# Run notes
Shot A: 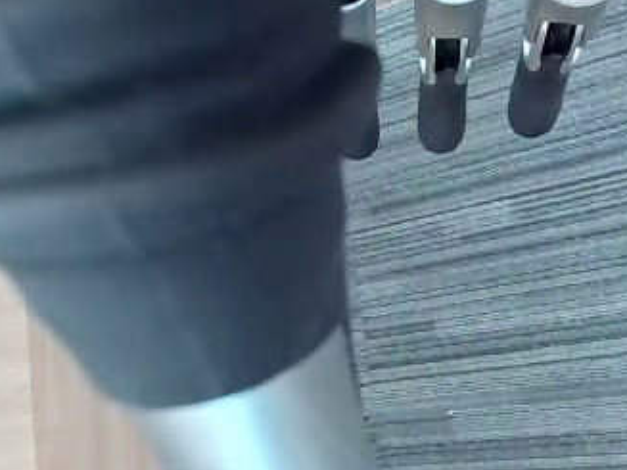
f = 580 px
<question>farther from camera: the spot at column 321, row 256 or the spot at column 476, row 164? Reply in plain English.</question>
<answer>Looking at the spot at column 321, row 256 and the spot at column 476, row 164, the one further back is the spot at column 476, row 164.</answer>
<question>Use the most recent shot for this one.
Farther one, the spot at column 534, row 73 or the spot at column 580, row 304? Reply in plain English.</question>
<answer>Given the spot at column 534, row 73 and the spot at column 580, row 304, the farther one from the lens is the spot at column 580, row 304.</answer>
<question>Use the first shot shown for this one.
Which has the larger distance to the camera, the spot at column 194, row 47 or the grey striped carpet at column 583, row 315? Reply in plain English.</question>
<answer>Of the spot at column 194, row 47 and the grey striped carpet at column 583, row 315, the one with the larger depth is the grey striped carpet at column 583, row 315.</answer>
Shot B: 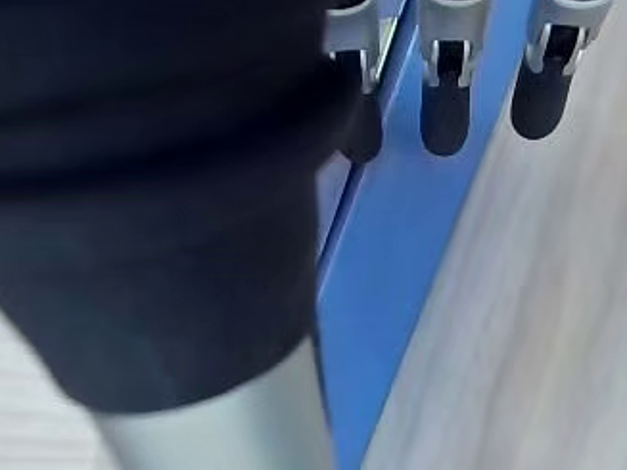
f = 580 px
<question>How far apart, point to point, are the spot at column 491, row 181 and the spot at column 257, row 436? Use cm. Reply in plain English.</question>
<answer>As the crow flies, the spot at column 491, row 181 to the spot at column 257, row 436 is 12.8 centimeters.</answer>
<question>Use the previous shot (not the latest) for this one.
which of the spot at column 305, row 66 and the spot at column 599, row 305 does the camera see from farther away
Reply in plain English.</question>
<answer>Between the spot at column 305, row 66 and the spot at column 599, row 305, the more distant from the lens is the spot at column 599, row 305.</answer>
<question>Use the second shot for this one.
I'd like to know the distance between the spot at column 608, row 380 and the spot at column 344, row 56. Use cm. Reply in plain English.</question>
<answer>As the crow flies, the spot at column 608, row 380 to the spot at column 344, row 56 is 9.9 centimeters.</answer>
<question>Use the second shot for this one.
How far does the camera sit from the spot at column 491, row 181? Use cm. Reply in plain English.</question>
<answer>The spot at column 491, row 181 is at a depth of 17.5 centimeters.</answer>
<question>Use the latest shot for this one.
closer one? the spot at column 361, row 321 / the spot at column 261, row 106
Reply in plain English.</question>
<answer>Of the spot at column 361, row 321 and the spot at column 261, row 106, the camera is closer to the spot at column 261, row 106.</answer>
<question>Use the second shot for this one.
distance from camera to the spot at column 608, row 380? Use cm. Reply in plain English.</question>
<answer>The spot at column 608, row 380 has a depth from the camera of 13.3 centimeters.</answer>
